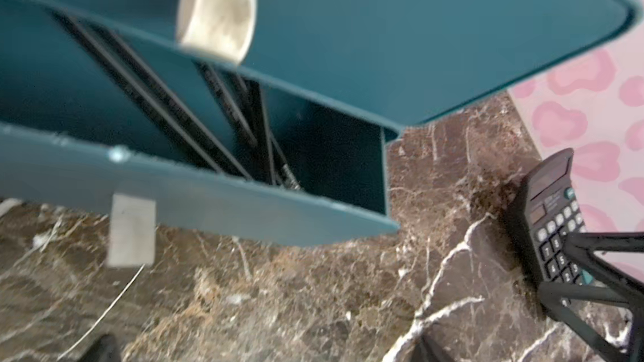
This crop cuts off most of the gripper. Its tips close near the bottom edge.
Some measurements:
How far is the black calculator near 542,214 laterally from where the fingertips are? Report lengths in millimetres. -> Right: 289 millimetres.
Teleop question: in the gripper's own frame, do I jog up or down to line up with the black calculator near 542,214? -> Down.
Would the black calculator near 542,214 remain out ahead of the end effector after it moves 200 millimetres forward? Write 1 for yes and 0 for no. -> 1
